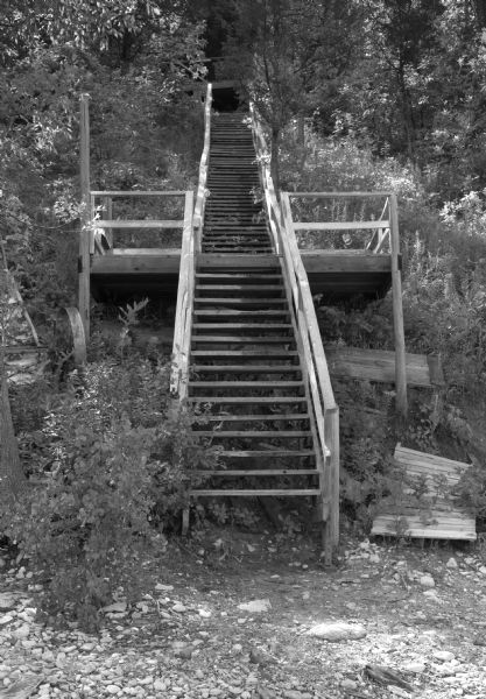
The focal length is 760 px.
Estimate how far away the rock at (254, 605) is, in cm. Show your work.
Edges: (237, 607), (271, 606)
Real size ≈ 23.4 cm
Size in the image = √((271 - 237)² + (607 - 606)²) = 34 px
Depth = focal length × real size / size in the image = 760 × 23.4 / 34 = 523.1 cm
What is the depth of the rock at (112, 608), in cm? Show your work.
Edges: (102, 608), (127, 607)
Real size ≈ 15.1 cm
Size in the image = √((127 - 102)² + (608 - 607)²) = 25 px
Depth = focal length × real size / size in the image = 760 × 15.1 / 25 = 459.0 cm
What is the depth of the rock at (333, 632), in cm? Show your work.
Edges: (307, 634), (365, 629)
Real size ≈ 36.0 cm
Size in the image = √((365 - 307)² + (634 - 629)²) = 58 px
Depth = focal length × real size / size in the image = 760 × 36.0 / 58 = 471.7 cm
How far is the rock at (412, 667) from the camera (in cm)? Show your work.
Edges: (403, 666), (425, 667)
Real size ≈ 12.7 cm
Size in the image = √((425 - 403)² + (667 - 666)²) = 22 px
Depth = focal length × real size / size in the image = 760 × 12.7 / 22 = 438.7 cm
